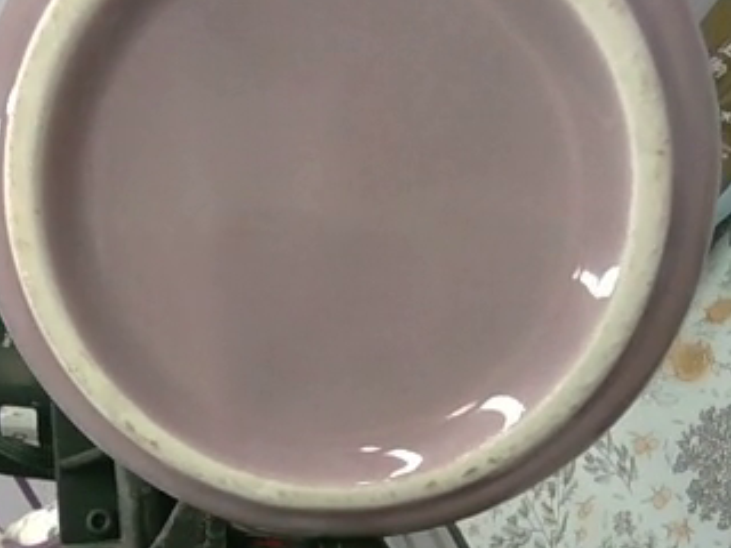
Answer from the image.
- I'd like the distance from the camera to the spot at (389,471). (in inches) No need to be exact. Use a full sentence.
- Looking through the camera, the spot at (389,471) is about 4 in away.
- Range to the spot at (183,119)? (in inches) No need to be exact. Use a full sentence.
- The spot at (183,119) is at a depth of 4 in.
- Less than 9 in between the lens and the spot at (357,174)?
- yep
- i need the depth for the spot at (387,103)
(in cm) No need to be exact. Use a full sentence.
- Measured from the camera, the spot at (387,103) is 9 cm away.
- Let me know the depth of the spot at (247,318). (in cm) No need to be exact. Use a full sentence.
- The depth of the spot at (247,318) is 10 cm.
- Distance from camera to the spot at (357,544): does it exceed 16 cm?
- nope
